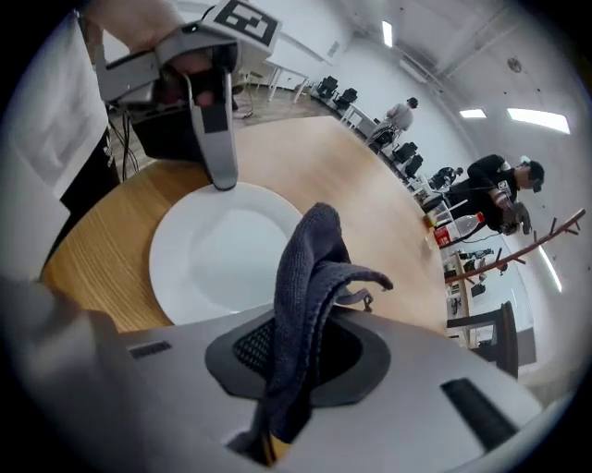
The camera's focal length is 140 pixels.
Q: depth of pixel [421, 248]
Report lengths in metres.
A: ~0.349 m
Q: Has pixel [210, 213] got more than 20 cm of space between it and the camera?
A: no
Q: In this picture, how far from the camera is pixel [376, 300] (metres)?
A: ~0.176 m
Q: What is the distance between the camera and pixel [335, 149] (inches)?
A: ~13.0 in
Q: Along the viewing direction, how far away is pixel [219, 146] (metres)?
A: ~0.093 m
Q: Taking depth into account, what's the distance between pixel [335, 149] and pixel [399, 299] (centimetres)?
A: ~37.3 cm
